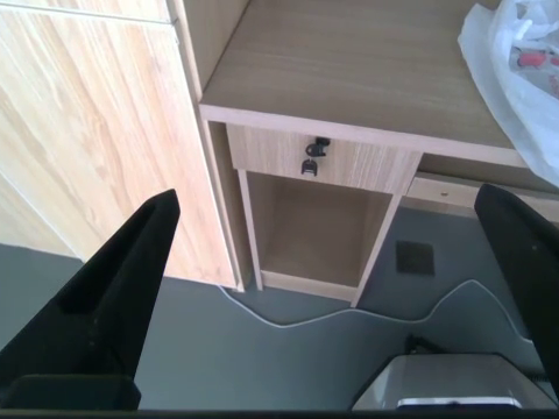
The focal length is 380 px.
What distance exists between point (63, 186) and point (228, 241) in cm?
33.0

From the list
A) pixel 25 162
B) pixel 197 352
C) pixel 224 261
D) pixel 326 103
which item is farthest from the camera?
pixel 197 352

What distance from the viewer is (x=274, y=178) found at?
2.995 ft

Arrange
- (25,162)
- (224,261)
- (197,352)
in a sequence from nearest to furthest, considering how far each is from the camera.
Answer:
1. (25,162)
2. (224,261)
3. (197,352)

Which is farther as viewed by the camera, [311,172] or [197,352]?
[197,352]

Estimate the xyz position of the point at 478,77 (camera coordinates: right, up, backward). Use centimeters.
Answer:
(27.1, 18.0, -51.8)

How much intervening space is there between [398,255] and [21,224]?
97.6 cm

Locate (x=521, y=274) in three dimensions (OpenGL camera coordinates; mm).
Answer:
(68, -18, -106)

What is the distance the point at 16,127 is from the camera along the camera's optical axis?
2.029 feet

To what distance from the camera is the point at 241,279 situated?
97.1cm

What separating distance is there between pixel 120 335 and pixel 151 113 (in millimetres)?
493

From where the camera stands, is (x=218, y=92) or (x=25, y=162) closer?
(x=218, y=92)

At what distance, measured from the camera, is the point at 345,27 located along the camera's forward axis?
62.2 cm

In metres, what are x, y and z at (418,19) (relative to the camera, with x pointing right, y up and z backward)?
(0.233, 0.318, -0.640)

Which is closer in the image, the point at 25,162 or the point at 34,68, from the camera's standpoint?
the point at 34,68

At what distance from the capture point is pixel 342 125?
48.8 centimetres

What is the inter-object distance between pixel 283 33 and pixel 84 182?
1.436 feet

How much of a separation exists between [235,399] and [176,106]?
2.331 feet

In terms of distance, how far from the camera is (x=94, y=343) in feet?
0.260

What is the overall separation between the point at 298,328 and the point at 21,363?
0.981m

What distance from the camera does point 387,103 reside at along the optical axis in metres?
0.514

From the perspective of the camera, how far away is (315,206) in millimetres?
1077

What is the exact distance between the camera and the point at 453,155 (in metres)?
0.490
